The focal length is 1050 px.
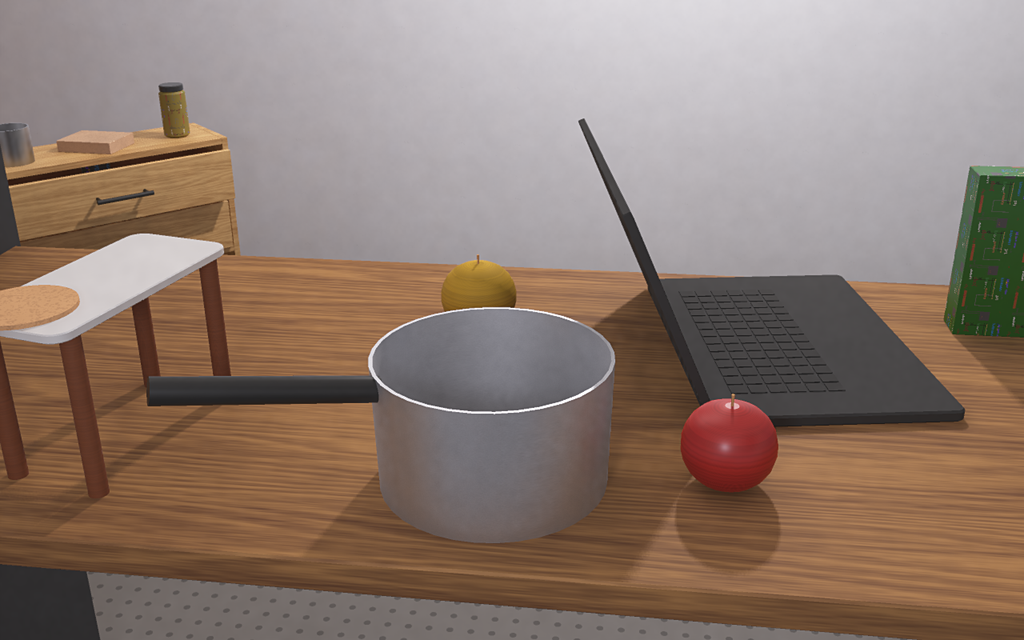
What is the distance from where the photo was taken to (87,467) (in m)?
0.864

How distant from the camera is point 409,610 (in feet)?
6.817

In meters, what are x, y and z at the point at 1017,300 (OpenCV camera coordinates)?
(0.547, -0.021, 1.143)

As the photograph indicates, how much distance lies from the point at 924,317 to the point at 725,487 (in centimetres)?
48.8

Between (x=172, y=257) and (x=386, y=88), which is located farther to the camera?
(x=386, y=88)

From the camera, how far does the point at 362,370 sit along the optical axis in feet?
3.587

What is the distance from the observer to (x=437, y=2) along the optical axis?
343.8cm

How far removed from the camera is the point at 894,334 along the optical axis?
113.9cm

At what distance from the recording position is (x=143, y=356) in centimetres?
104.6

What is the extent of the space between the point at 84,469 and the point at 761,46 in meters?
2.932

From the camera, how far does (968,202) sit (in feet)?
3.710

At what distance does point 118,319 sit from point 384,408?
0.544 m

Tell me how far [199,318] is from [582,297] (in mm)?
451

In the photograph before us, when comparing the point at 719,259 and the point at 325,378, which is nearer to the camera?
the point at 325,378

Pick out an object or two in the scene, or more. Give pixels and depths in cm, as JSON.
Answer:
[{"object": "laptop", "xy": [787, 343], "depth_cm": 111.8}]

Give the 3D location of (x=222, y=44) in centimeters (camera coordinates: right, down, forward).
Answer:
(-98.0, -93.4, 357.6)

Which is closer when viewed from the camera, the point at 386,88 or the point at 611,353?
the point at 611,353

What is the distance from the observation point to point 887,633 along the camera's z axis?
75.4 cm
